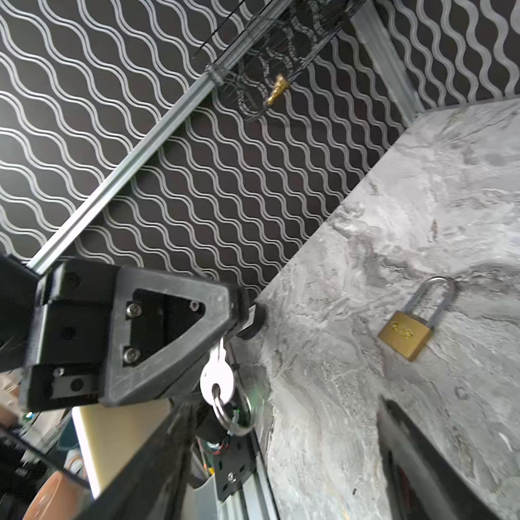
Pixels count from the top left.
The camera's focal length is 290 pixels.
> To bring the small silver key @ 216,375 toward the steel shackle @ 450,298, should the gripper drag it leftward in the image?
No.
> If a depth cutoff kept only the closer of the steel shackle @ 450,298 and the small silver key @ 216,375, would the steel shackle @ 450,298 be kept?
No.
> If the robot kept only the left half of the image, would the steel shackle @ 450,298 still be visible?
No.
